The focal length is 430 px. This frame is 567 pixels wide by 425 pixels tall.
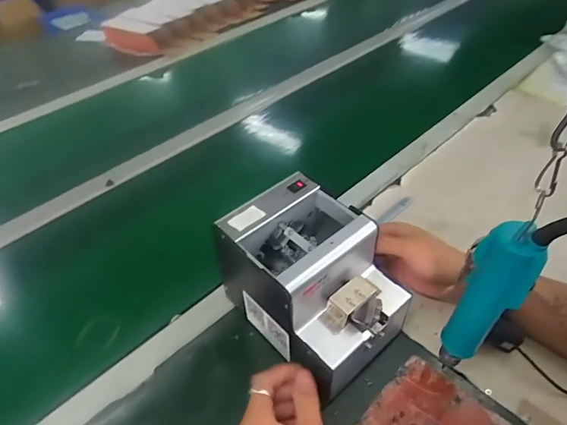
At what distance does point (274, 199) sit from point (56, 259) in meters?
0.492

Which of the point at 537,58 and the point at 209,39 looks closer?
the point at 537,58

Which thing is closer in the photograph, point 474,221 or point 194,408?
point 194,408

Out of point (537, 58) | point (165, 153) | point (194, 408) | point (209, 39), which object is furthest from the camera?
point (209, 39)

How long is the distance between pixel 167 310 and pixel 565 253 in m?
0.715

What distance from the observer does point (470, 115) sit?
0.823 m

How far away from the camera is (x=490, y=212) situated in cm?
63.6

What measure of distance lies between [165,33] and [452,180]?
86.1 cm

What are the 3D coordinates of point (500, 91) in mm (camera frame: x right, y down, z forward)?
(445, -248, 872)

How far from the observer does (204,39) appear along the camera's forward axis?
4.179ft

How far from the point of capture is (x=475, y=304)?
1.146 feet

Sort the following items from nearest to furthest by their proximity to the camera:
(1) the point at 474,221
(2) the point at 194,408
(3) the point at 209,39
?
(2) the point at 194,408 < (1) the point at 474,221 < (3) the point at 209,39

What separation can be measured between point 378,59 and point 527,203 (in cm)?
75.3

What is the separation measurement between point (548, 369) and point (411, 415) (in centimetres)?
16.8

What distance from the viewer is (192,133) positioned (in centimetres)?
84.3

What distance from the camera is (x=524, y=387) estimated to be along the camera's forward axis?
0.451 meters

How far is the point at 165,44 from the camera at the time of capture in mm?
1168

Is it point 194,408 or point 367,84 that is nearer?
point 194,408

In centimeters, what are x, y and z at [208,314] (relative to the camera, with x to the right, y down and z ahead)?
(-9.3, 12.7, 53.0)

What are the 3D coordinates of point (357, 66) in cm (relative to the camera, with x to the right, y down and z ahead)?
(20.7, -41.1, 119.7)

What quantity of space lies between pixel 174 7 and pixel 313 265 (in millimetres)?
1309

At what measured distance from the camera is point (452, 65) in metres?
1.695

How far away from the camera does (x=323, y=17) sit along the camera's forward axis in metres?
1.841
